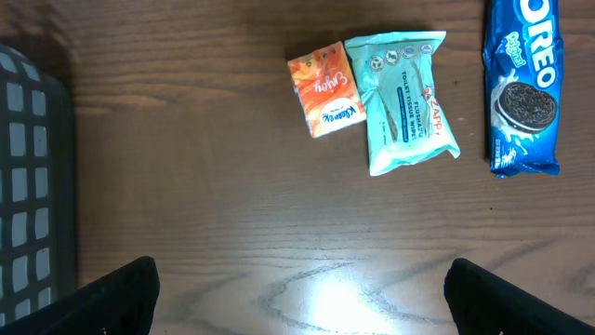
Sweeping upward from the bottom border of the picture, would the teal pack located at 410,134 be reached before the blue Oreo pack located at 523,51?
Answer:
Yes
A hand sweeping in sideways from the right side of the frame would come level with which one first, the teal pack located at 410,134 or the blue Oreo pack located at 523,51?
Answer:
The blue Oreo pack
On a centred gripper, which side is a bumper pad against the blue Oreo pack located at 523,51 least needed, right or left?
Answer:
Left
